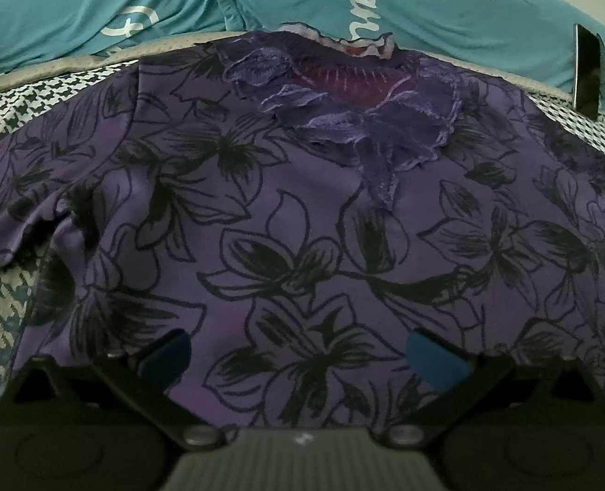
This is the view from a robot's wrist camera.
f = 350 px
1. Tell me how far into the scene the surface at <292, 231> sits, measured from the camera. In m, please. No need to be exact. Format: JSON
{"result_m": 0.21}
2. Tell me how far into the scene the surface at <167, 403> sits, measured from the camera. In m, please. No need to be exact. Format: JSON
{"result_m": 0.07}
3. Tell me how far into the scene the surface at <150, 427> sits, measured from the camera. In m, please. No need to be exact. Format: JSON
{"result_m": 0.06}
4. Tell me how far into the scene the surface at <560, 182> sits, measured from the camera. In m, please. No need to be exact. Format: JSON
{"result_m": 0.27}
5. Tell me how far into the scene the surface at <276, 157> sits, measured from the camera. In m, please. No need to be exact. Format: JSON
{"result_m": 0.24}
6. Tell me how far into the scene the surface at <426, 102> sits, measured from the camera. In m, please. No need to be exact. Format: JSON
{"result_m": 0.29}
